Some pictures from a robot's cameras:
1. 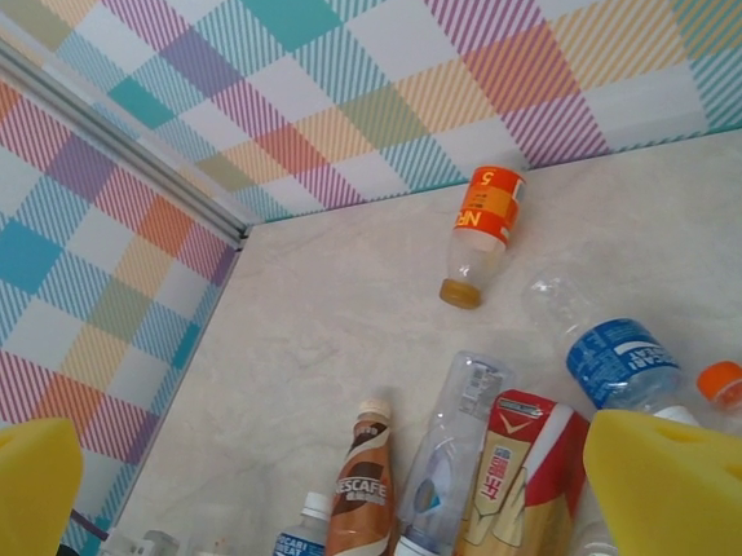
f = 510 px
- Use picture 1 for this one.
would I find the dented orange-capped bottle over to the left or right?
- Right
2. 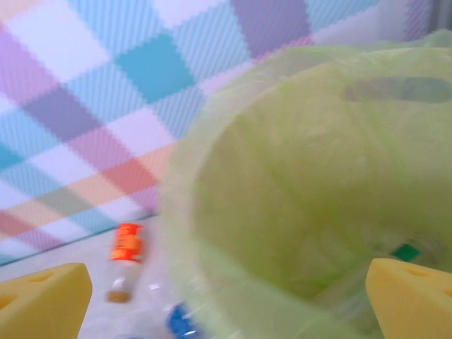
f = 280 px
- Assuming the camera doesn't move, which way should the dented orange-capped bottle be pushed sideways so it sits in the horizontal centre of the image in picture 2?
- Right
